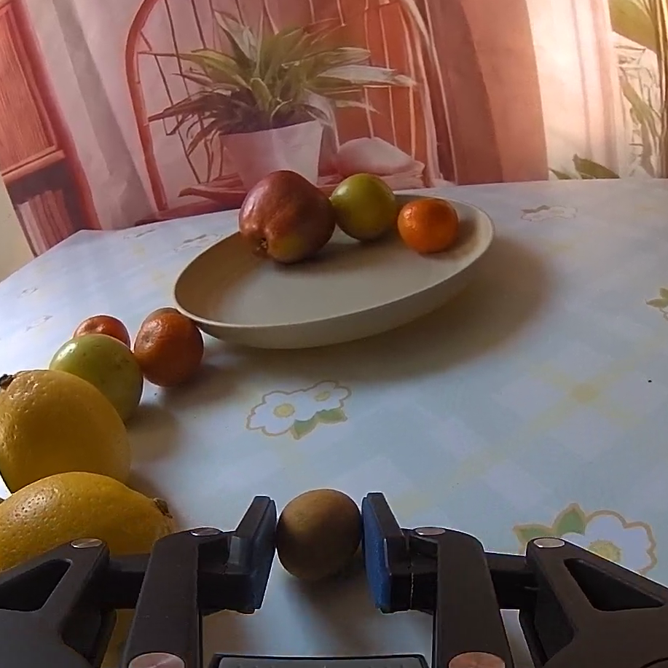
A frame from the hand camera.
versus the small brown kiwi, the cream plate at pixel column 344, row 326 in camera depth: farther
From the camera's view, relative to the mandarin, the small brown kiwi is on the left.
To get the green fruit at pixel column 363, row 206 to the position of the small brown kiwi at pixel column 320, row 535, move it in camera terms 0.030 m to the left, 0.156 m down and 0.225 m back.
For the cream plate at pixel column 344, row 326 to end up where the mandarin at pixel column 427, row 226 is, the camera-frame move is 0.056 m to the right, 0.071 m up and 0.078 m forward.
